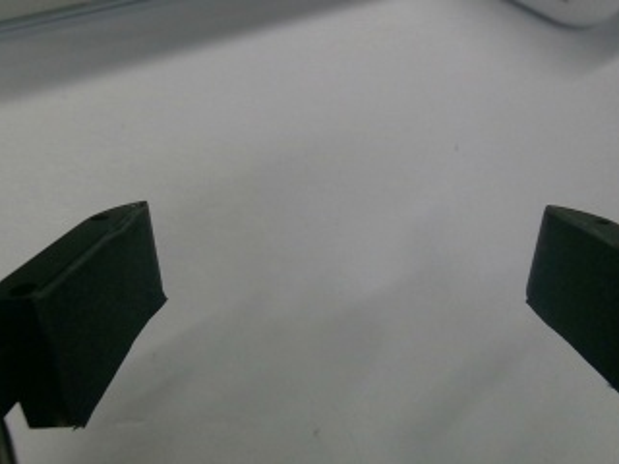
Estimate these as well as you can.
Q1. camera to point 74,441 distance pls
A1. 4 inches

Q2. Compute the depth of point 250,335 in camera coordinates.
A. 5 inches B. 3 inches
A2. A

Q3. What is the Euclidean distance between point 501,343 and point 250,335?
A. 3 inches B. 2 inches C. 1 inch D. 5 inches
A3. A

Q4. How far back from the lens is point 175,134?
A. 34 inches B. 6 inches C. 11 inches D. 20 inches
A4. B

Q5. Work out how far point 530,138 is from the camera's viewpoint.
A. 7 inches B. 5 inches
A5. A

